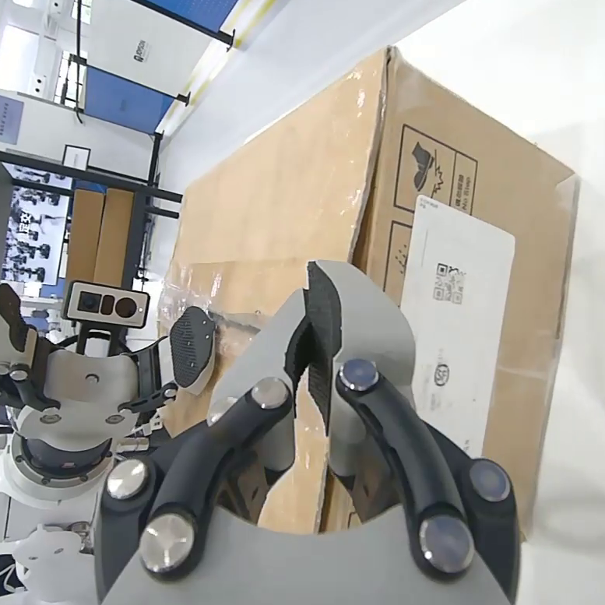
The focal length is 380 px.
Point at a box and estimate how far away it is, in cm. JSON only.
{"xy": [385, 153], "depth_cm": 15.3}
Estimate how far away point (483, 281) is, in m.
0.19
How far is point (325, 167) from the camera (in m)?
0.17
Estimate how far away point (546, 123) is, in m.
0.24
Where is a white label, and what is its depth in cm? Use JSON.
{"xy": [458, 268], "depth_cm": 17.9}
